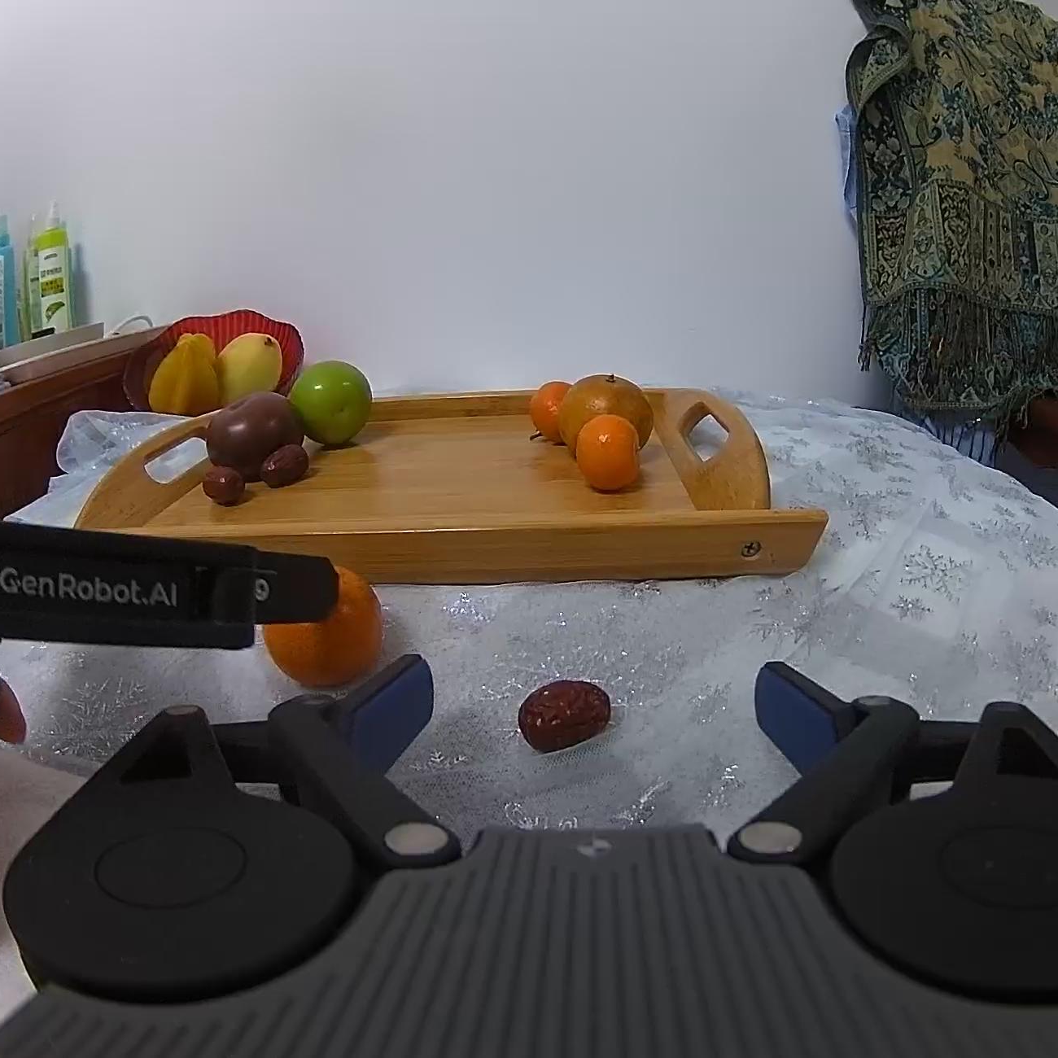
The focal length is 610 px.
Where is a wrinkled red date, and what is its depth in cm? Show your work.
Pixel: (560, 714)
Opposite edges: (551, 683), (576, 743)
Apparent span = √((576 − 551)² + (743 − 683)²) = 65 px
Actual span ≈ 1.8 cm
Depth = focal length × actual span ÷ apparent span = 610 × 1.8 ÷ 65 = 16.9 cm
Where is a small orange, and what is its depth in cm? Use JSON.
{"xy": [338, 648], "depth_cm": 17.2}
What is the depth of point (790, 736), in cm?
11.0
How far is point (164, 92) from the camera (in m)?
0.53
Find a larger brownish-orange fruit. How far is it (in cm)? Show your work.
Pixel: (601, 395)
Opposite edges: (558, 418), (650, 407)
Apparent span = √((650 − 558)² + (418 − 407)²) = 93 px
Actual span ≈ 5.1 cm
Depth = focal length × actual span ÷ apparent span = 610 × 5.1 ÷ 93 = 33.5 cm
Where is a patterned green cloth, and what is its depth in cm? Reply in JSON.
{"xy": [1007, 167], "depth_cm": 55.7}
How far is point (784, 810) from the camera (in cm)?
6.2
